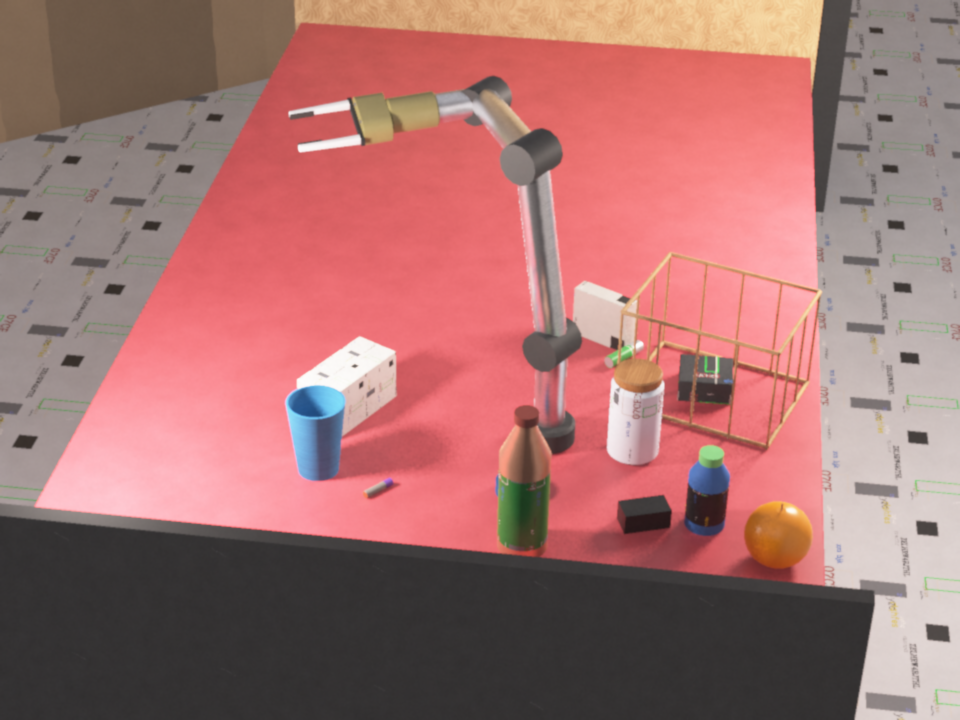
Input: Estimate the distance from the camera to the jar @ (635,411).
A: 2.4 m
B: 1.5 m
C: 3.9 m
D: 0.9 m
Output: A
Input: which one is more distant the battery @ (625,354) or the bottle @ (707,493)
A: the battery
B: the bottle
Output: A
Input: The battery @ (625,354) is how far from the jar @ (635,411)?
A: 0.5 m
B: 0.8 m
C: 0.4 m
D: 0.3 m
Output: D
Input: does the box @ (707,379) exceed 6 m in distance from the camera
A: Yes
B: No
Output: B
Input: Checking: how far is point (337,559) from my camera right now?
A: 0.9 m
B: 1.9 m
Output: B
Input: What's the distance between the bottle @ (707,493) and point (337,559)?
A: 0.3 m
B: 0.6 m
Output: B
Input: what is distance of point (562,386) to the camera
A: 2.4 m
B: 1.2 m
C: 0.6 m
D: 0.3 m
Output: A
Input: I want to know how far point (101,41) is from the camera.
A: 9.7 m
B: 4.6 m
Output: B
